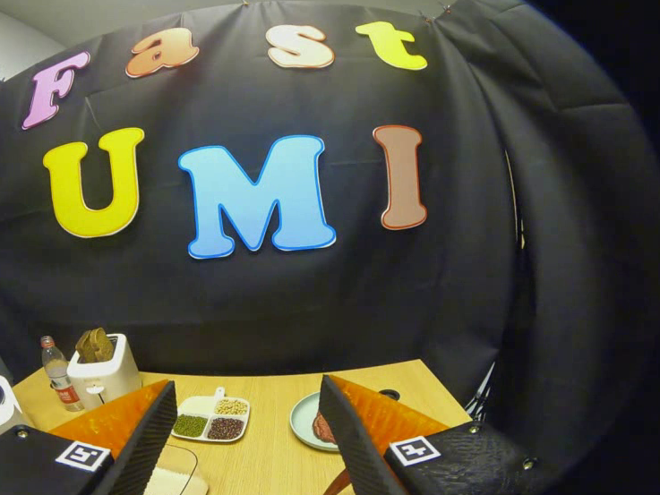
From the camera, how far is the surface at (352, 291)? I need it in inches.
28.5 in
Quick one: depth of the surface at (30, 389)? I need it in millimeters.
361 mm
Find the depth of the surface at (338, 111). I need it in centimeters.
68.2 cm
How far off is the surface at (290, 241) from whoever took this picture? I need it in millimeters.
676 mm
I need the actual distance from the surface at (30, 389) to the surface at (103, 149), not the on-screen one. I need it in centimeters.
84.2 cm
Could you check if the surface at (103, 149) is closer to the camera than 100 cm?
Yes
